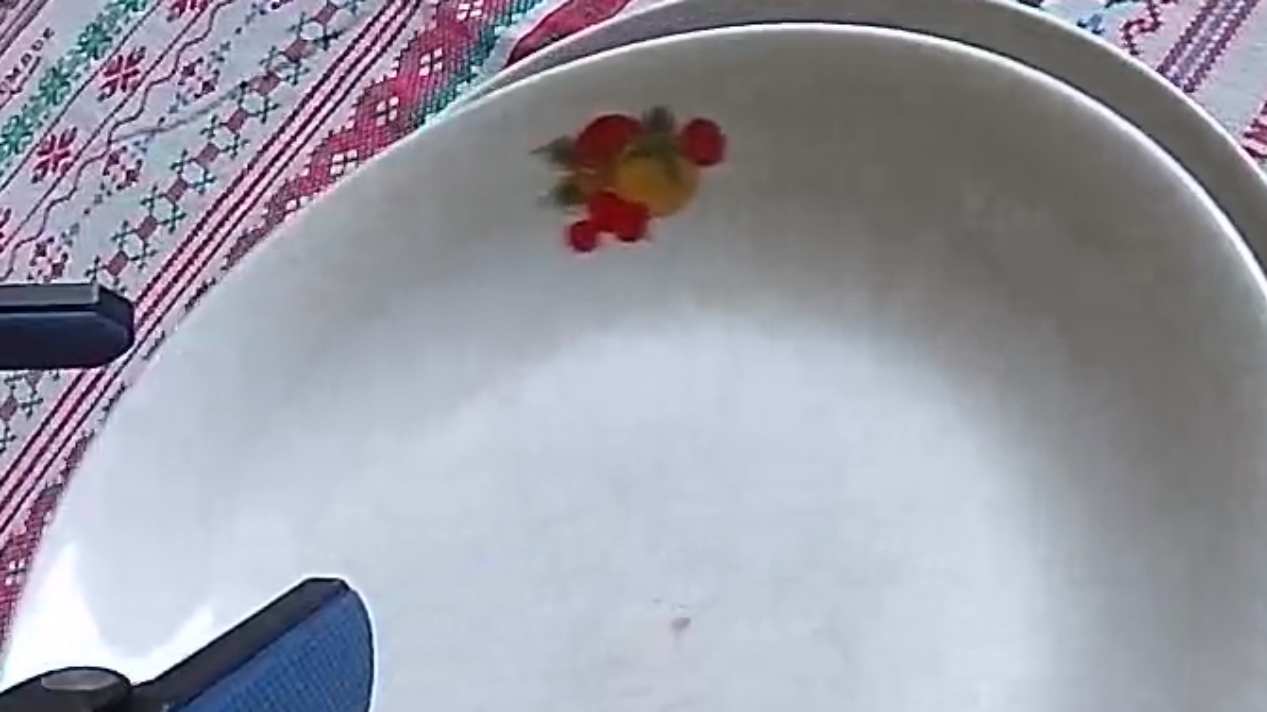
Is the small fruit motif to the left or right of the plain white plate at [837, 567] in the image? left
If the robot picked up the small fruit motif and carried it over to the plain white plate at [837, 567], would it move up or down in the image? down
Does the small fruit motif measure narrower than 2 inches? yep
